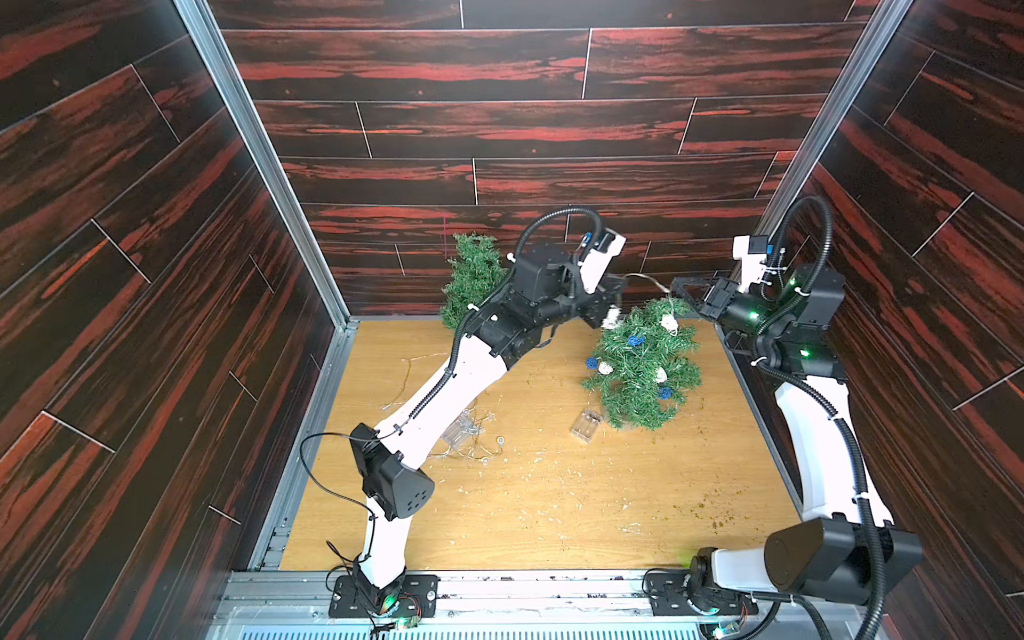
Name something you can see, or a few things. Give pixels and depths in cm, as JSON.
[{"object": "right clear battery box", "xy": [587, 422], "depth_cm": 98.4}]
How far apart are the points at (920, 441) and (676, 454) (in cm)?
42.0
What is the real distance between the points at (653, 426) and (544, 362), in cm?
37.0
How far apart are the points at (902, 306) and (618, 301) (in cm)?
47.8
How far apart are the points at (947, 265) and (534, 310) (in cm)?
63.9
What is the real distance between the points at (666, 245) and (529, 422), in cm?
59.2
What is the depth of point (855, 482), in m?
0.418
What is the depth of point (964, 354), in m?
0.567
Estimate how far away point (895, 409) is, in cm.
67.5
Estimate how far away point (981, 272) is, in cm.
55.1
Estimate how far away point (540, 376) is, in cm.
108.1
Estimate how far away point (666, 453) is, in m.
0.943
